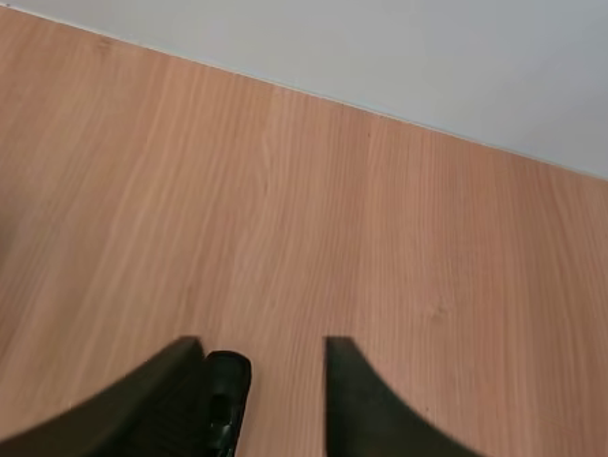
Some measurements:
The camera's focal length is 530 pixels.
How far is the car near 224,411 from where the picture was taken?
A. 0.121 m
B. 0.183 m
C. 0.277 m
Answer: C
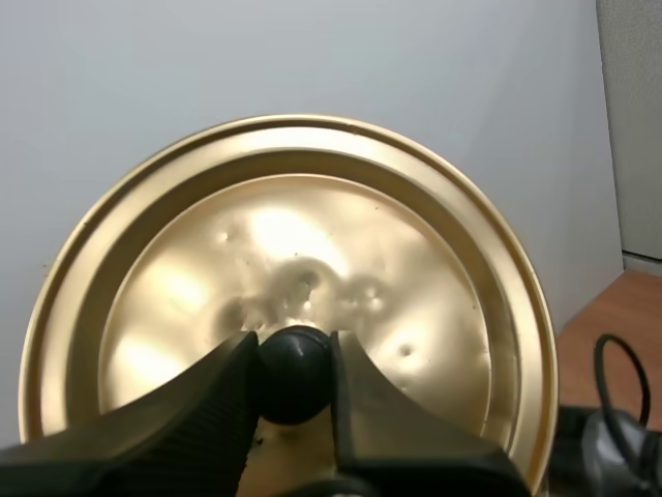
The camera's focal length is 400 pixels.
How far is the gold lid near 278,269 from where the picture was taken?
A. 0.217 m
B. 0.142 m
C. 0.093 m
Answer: B
